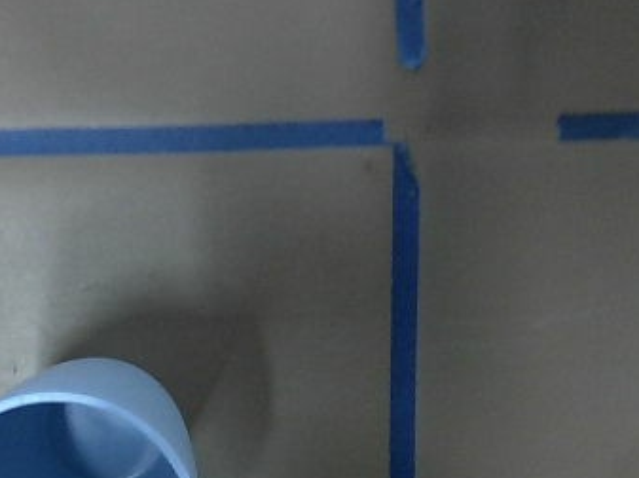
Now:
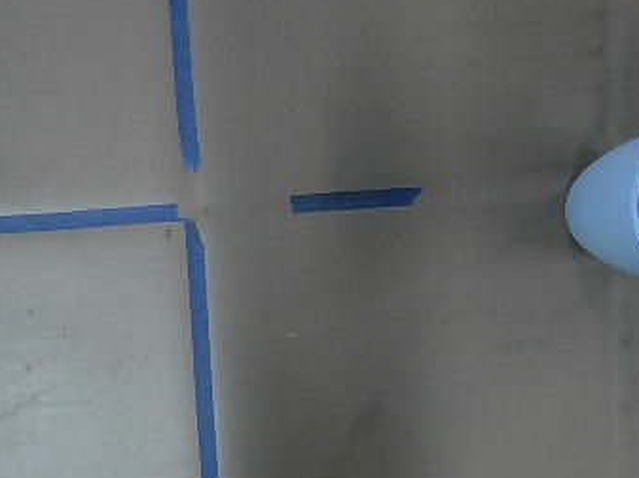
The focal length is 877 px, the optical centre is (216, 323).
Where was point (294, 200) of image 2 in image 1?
[563, 121]
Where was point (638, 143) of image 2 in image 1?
out of view
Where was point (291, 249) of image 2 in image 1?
[551, 195]
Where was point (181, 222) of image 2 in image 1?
[387, 149]
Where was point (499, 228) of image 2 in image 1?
out of view
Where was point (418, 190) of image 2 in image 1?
out of view
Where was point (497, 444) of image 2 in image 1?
out of view
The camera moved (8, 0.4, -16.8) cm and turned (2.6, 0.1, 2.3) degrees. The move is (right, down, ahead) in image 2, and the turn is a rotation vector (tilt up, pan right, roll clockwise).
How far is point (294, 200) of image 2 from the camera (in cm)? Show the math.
In image 1: (563, 121)
Lens distortion: small
With the camera's turn undone = (563, 121) rotated by (-2.6, -0.1, -2.3) degrees = (550, 149)
Parallax in x = 550 - 294 = 256 px
Pixels from centre = 550 - 216 = 334 px
Depth = (focal length * move right - pixels from centre * move ahead) / parallax = (877 * 8 - 334 * (-16.8)) / 256 = (7016 - (-5611.2)) / 256 = 12627.2 / 256 = 49.3 cm
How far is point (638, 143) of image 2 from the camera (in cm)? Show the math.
In image 1: out of view, so can't triangulate
Estimated depth: about 41.4 cm
